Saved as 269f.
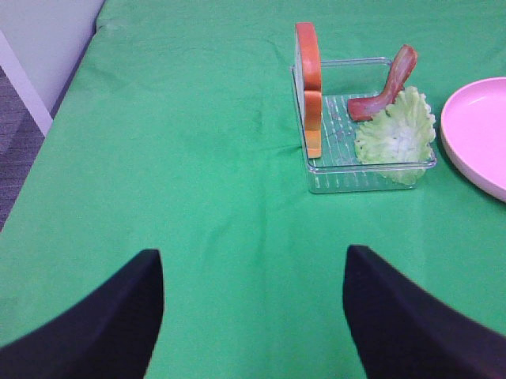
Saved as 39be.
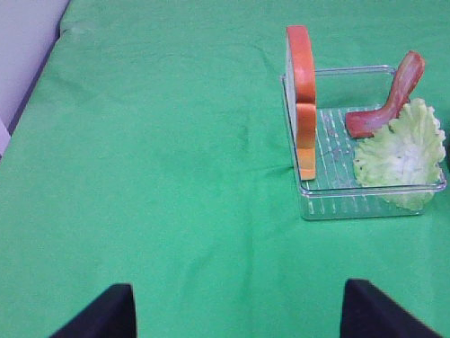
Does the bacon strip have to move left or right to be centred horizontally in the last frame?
left
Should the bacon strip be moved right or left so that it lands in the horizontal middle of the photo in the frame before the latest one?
left
